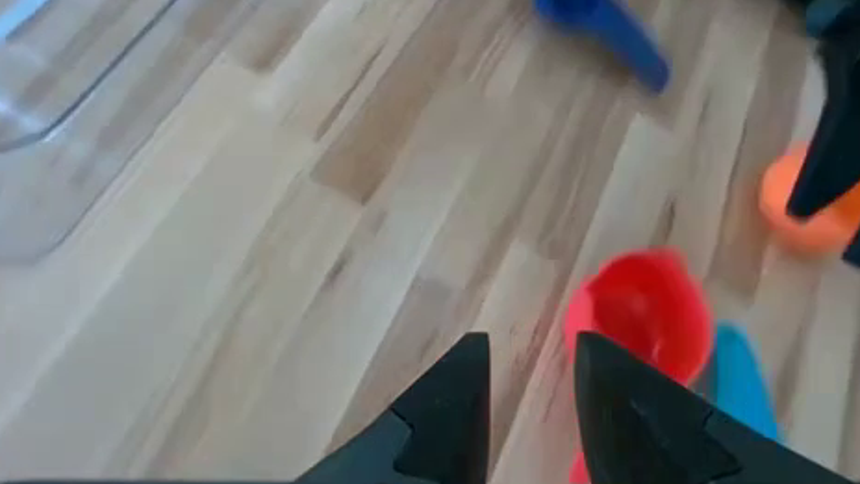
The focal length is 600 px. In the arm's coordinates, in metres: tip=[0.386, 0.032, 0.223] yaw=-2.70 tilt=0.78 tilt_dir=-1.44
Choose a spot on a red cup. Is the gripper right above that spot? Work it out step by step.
Red cup: pixel (638, 301)
Going straight down, the gripper lands at: (377, 452)
Error right in the picture ≈ 0.148 m
Error up in the picture ≈ 0.089 m
Picture right, in the arm's axes = (cos(yaw), sin(yaw)) = (cos(-2.70), sin(-2.70)) = (-0.904, -0.427)
Picture up, in the arm's axes = (-sin(yaw), cos(yaw)) = (0.427, -0.904)
Move = error right × picture right + error up × picture up = 0.148 × (-0.904, -0.427) + 0.089 × (0.427, -0.904) = (-0.096, -0.144) m
Target = tip + move = (0.386, 0.032) + (-0.096, -0.144) = (0.290, -0.112) m
Distance to move = √((-0.096)² + (-0.144)²) = 0.173 m
Lined up (within 0.02 m)? 0.173 ≥ 0.02, so no
